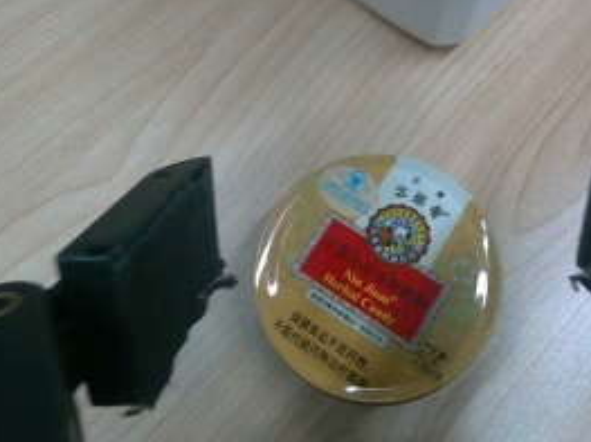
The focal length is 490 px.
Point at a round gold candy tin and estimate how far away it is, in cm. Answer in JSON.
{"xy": [378, 277], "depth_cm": 13.6}
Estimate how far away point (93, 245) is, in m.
0.067
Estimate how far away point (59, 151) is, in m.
0.177
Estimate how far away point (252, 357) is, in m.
0.151
